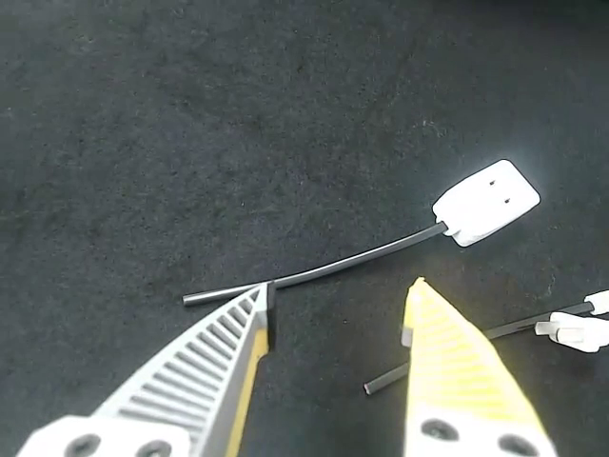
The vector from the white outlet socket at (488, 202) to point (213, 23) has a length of 7.4 in.
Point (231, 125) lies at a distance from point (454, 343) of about 6.8 in.
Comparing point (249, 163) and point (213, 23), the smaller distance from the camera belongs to point (249, 163).
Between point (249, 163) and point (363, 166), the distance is 2.4 in.
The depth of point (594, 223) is 9.7 in.
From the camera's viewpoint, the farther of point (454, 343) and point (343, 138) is point (343, 138).
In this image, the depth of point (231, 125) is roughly 9.2 in.
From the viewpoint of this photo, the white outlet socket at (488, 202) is 8.5 in away.
